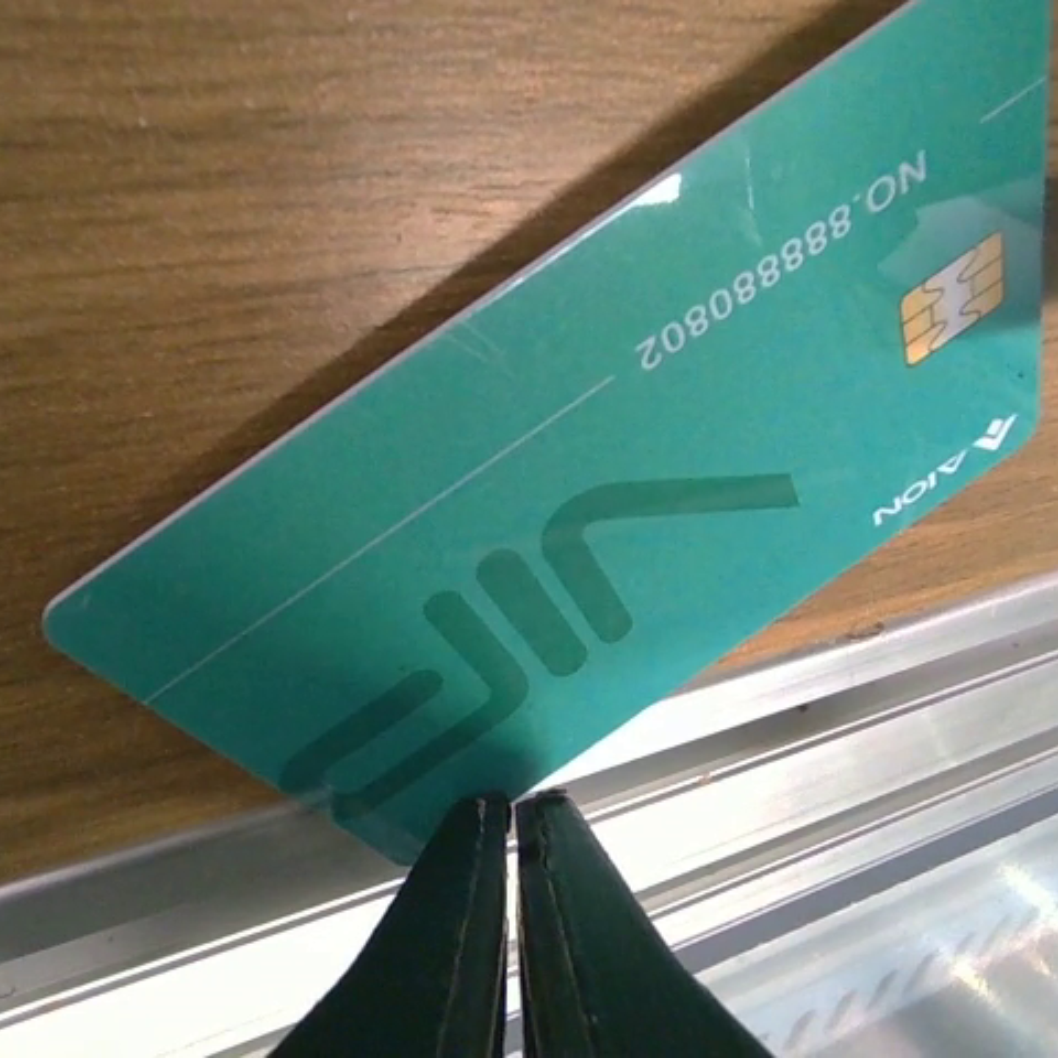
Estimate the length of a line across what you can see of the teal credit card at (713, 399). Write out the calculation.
True span ≈ 8.6 cm
Endpoints: (213, 746), (1043, 171)
Apparent span = √((1043 − 213)² + (746 − 171)²) = 1010 px
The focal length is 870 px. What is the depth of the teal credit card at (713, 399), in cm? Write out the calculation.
Distance = focal length × true span ÷ apparent span = 870 × 8.6 ÷ 1010 = 7.4 cm
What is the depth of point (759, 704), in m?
0.11
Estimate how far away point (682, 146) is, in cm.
6.1
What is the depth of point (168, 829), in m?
0.08
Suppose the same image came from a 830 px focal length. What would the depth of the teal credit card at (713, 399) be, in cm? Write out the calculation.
Distance = focal length × true span ÷ apparent span = 830 × 8.6 ÷ 1010 = 7.1 cm
